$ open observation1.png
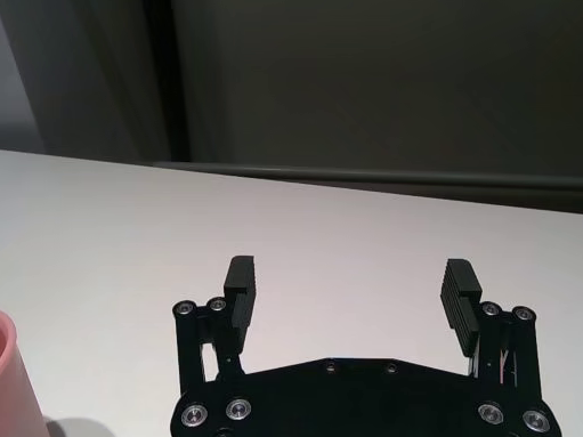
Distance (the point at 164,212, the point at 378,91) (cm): 58
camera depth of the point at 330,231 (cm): 40
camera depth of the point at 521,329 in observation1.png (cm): 14
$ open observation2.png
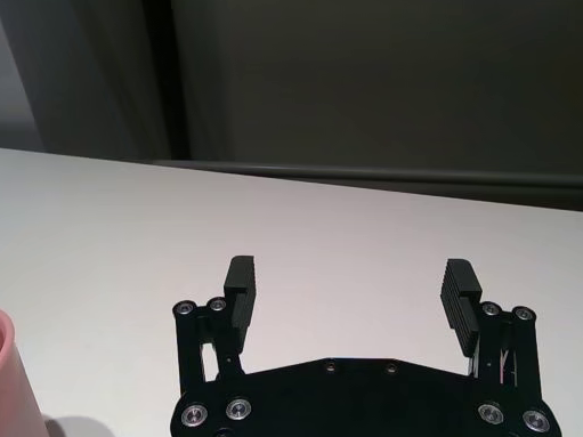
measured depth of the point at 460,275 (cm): 16
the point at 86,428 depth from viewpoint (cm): 25
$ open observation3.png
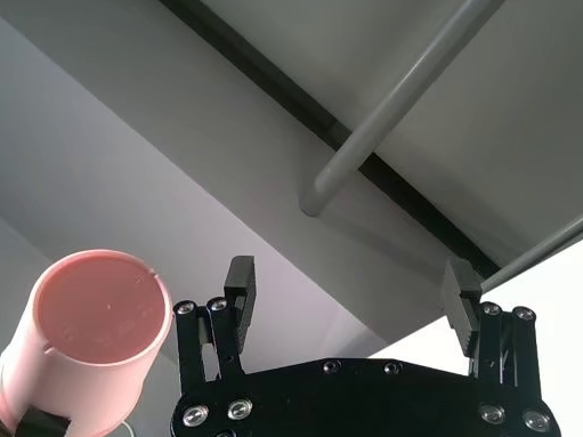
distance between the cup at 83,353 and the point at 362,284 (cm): 66
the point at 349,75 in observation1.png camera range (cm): 87
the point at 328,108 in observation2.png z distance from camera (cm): 91
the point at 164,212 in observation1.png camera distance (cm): 44
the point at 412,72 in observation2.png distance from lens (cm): 85
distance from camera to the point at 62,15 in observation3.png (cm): 86
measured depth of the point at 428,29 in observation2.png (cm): 80
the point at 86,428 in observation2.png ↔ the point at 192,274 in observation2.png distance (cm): 13
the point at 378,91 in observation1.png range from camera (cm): 88
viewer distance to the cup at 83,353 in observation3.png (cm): 18
